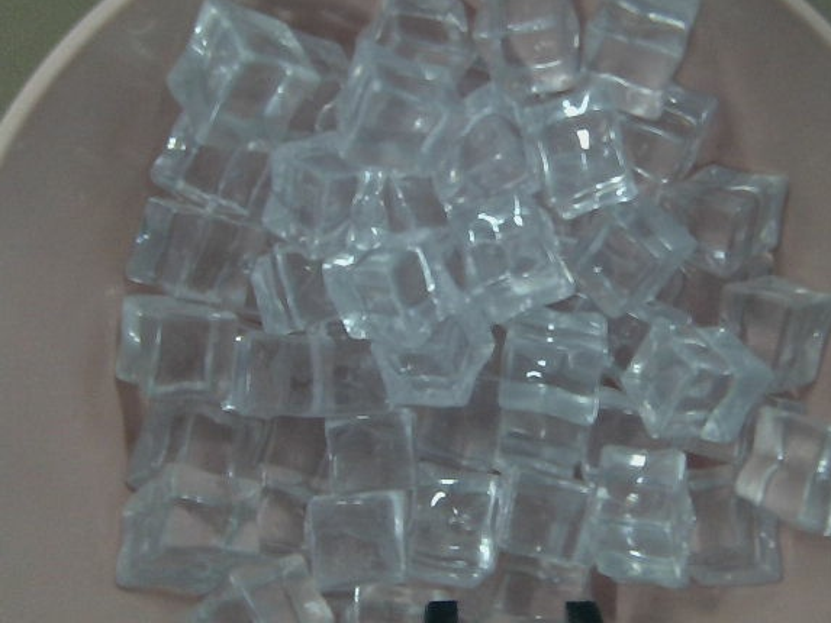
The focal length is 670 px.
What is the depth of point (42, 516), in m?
0.131
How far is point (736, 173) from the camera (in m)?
0.173
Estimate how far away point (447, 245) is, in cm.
16.0
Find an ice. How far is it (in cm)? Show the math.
Location: (635, 35)
Opposite edges: (586, 30), (680, 60)
Size in the image = sqrt((680 - 586)^2 + (60 - 30)^2) = 99 px
Physical size: about 2.3 cm
Depth = focal length * physical size / size in the image = 670 * 2.3 / 99 = 15.6 cm
